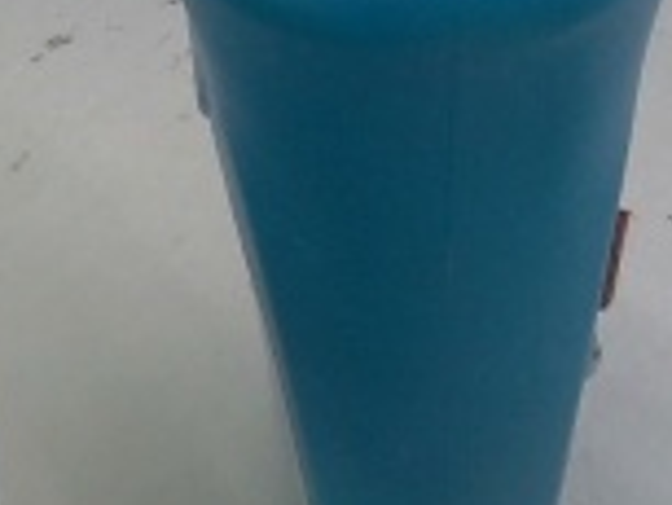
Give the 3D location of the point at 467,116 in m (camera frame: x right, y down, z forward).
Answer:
(0.011, -0.011, 0.079)

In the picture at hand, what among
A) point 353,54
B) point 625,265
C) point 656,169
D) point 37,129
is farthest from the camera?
point 37,129

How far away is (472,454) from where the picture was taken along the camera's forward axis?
0.391ft

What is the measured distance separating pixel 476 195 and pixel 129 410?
16.4 cm

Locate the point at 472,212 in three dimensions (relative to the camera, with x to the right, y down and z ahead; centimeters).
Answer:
(1.2, -0.3, 8.8)

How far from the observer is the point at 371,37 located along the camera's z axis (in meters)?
0.07

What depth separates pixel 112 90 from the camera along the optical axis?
311 mm

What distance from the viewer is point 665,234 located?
0.26m

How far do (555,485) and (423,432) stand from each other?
0.04m

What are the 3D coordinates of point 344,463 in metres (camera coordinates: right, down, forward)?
(0.001, 0.028, 0.125)

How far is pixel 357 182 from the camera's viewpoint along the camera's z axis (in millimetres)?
86

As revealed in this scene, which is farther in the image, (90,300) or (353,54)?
(90,300)

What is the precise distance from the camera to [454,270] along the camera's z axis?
93 millimetres

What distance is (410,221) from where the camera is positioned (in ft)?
0.29

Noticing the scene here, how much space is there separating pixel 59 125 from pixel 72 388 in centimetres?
10.2

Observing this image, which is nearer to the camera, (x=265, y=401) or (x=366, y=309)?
(x=366, y=309)

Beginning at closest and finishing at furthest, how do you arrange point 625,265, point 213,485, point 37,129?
1. point 213,485
2. point 625,265
3. point 37,129

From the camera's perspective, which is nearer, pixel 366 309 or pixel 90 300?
pixel 366 309

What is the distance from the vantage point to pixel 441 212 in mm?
88

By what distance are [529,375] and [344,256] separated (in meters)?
0.03

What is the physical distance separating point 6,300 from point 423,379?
0.18 meters

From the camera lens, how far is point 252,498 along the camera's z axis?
0.700 feet

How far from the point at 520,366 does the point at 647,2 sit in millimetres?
45
